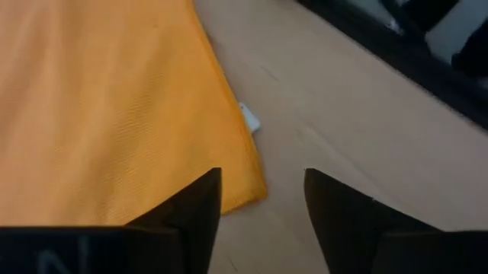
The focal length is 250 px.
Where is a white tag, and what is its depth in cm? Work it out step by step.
Position in the image: (249, 117)
Opposite edges: (244, 103), (256, 130)
Size in pixels = sqrt((256 - 244)^2 + (130 - 103)^2) = 30 px
Physical size ≈ 1.9 cm
Distance = focal length * physical size / size in pixels = 250 * 1.9 / 30 = 15.8 cm
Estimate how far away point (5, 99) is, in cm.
19.2
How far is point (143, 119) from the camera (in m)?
0.162
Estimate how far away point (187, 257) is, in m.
0.060
